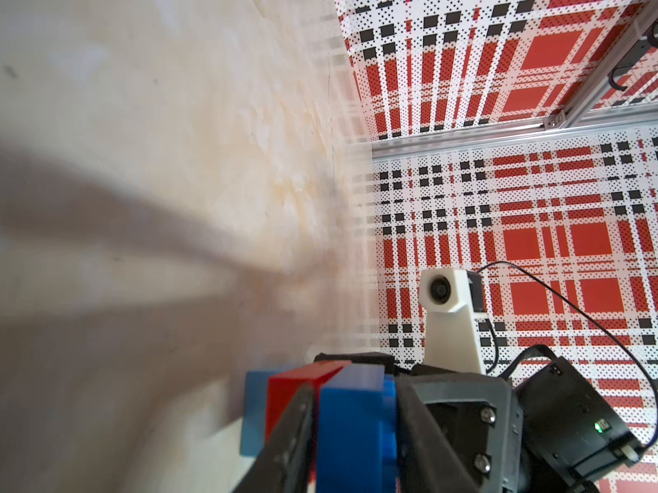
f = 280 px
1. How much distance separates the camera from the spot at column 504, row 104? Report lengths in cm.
Around 56.7 cm
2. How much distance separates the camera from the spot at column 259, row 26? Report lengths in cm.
Around 16.1 cm
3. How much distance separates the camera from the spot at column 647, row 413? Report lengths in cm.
Around 48.8 cm
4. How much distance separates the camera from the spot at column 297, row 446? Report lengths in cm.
Around 7.6 cm
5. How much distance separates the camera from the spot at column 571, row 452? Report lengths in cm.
Around 18.4 cm
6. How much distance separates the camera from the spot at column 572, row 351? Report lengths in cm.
Around 54.1 cm
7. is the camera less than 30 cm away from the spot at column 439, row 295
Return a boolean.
True
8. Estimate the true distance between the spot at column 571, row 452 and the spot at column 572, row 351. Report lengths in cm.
Around 49.8 cm
